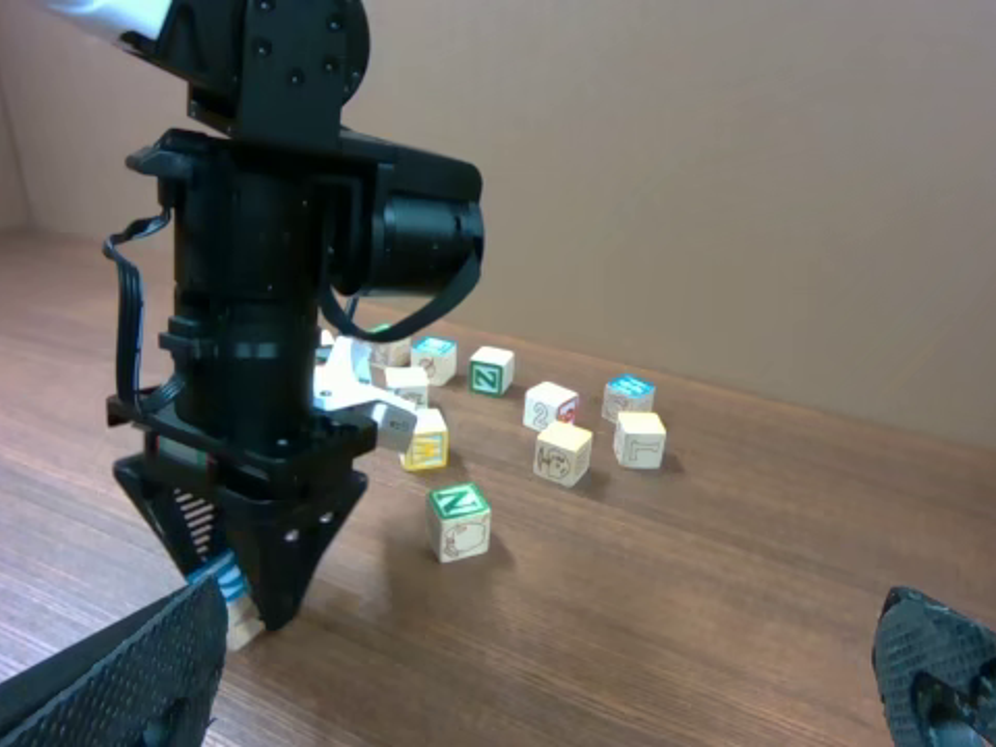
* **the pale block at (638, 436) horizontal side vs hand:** right
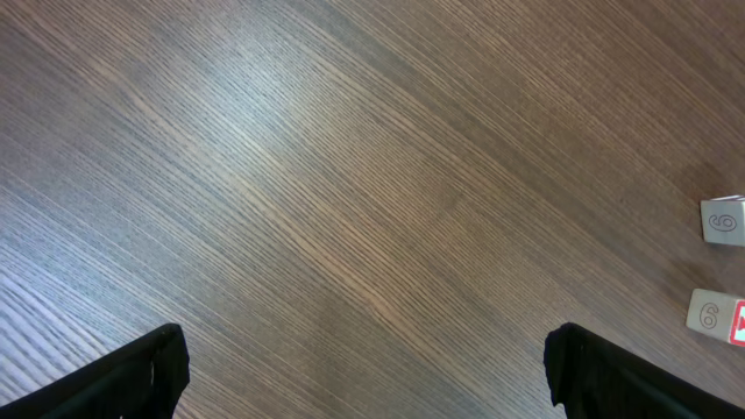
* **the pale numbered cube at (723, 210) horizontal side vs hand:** right
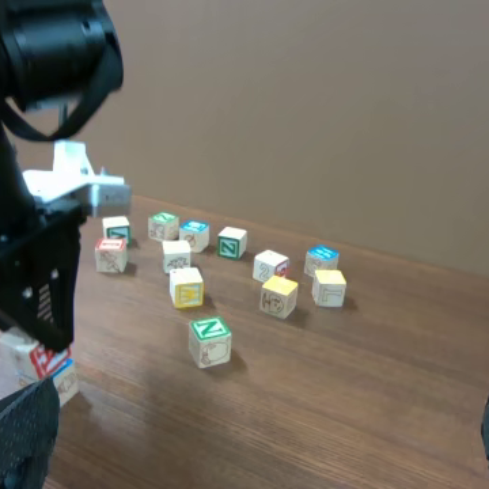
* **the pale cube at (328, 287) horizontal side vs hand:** right
